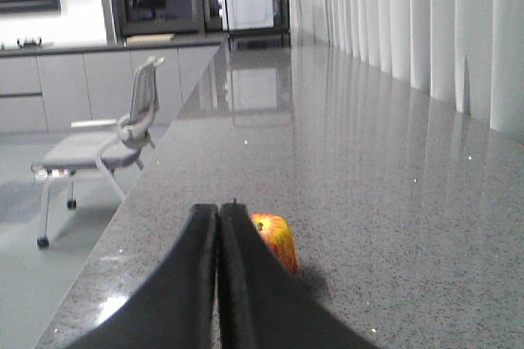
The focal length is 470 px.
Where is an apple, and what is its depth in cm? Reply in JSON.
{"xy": [273, 229], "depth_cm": 44.5}
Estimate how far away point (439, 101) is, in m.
1.128
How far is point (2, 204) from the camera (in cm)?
287.4
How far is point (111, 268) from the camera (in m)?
0.514
